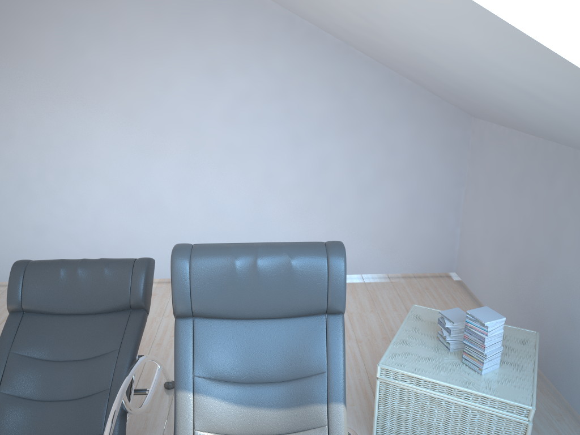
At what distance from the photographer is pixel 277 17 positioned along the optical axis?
3987 millimetres

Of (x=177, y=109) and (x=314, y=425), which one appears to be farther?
(x=177, y=109)

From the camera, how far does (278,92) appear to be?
417cm

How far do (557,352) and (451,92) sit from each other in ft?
5.93

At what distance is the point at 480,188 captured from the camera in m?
4.19

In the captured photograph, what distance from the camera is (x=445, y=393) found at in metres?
2.46

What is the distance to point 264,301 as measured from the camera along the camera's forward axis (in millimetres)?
2095

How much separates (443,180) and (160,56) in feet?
8.66

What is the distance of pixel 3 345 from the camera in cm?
249

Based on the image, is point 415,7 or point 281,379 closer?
point 415,7

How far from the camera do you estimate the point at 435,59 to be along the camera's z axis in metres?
2.51

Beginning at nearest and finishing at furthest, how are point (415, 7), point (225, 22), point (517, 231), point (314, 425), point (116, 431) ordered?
point (415, 7), point (314, 425), point (116, 431), point (517, 231), point (225, 22)

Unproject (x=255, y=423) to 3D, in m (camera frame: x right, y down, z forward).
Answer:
(-0.14, 0.81, 1.98)

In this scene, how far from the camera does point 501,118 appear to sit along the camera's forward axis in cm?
338

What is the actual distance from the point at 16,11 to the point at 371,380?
380cm

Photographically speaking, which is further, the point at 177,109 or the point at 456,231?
the point at 456,231

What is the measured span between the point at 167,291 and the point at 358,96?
2.38 m

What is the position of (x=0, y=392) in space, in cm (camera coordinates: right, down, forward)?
(-136, 82, 235)

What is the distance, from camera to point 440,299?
4.34m

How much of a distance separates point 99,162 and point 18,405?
7.84 ft

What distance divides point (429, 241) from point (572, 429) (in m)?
2.08

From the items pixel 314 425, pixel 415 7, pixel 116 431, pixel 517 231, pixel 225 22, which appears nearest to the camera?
pixel 415 7

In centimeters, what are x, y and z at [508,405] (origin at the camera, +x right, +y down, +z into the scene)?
(101, 87, 232)
